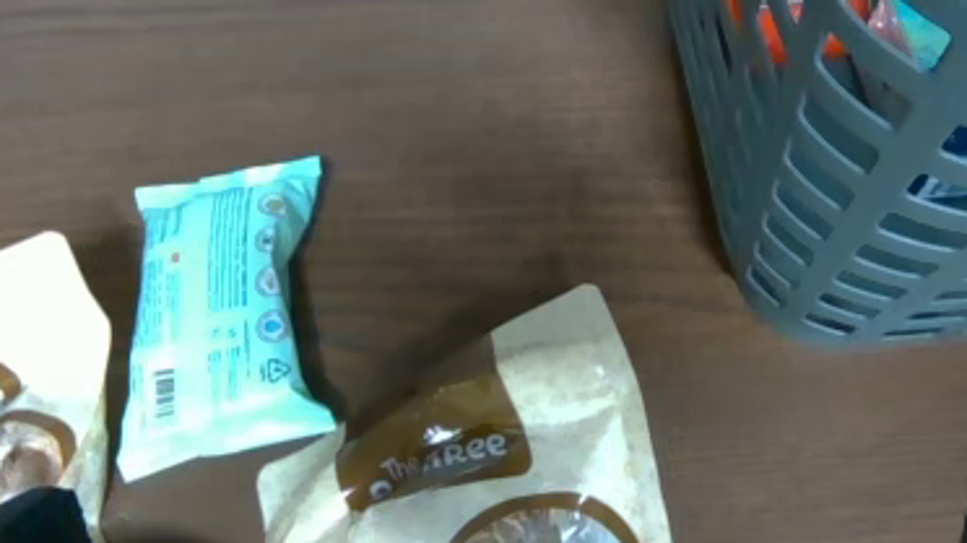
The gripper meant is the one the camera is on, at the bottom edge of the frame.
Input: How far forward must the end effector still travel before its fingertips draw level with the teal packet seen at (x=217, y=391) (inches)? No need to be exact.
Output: 8 inches.
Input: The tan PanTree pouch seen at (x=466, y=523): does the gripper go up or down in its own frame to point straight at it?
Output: Down.
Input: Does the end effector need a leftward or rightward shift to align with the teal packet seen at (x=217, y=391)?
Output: Left.
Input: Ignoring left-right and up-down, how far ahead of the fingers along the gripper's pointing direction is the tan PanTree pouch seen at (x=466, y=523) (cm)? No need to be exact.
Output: 14 centimetres.
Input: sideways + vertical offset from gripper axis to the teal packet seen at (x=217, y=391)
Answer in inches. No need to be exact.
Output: 4 inches to the left; 5 inches down.
